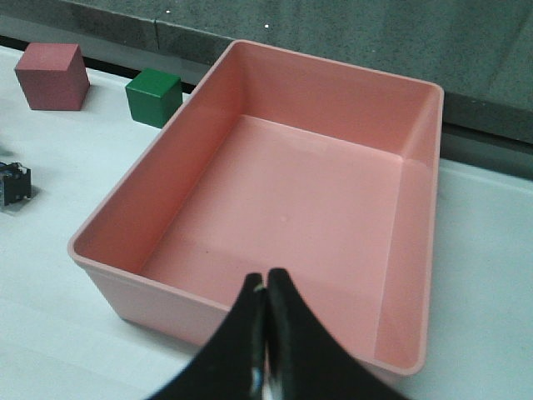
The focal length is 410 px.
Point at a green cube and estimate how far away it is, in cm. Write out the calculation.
Position in the image: (154, 95)
Edges: (145, 123), (160, 71)
Size in the image = √((160 - 145)² + (123 - 71)²) = 54 px
True size ≈ 6.6 cm
Depth = focal length · true size / size in the image = 410 · 6.6 / 54 = 50.1 cm
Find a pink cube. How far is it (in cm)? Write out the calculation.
Position in the image: (51, 72)
Edges: (51, 109), (53, 44)
Size in the image = √((53 - 51)² + (109 - 44)²) = 65 px
True size ≈ 8.1 cm
Depth = focal length · true size / size in the image = 410 · 8.1 / 65 = 51.1 cm
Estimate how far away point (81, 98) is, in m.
0.535
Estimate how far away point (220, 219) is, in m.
0.426
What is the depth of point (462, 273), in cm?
40.9
